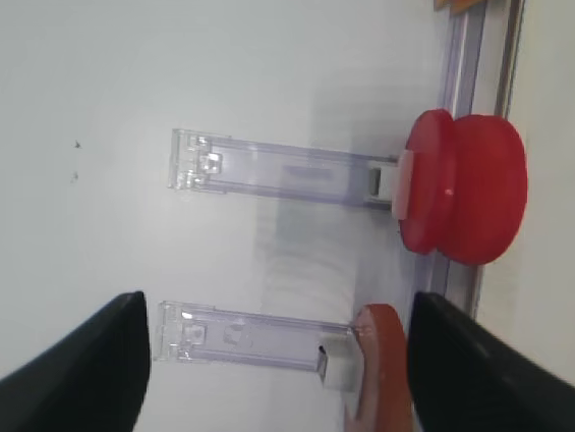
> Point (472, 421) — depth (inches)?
3.5
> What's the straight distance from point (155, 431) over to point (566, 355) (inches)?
11.1
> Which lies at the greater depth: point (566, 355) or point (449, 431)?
point (566, 355)
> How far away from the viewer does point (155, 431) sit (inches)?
13.6
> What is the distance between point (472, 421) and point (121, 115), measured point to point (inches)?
11.3
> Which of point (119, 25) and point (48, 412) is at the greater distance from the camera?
point (119, 25)
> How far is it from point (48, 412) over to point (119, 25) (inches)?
11.4
